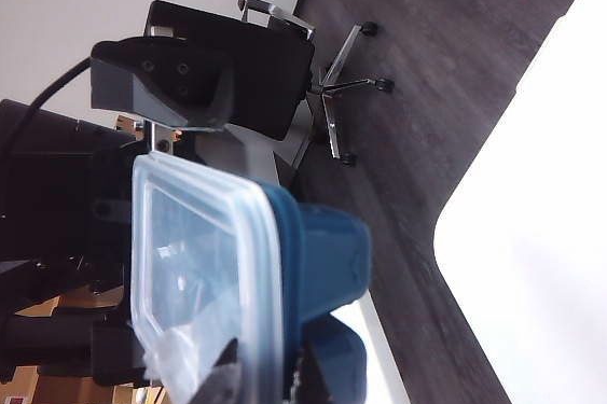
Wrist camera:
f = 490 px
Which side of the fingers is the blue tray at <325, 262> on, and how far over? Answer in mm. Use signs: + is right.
11

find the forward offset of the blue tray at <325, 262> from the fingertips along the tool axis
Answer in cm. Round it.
3

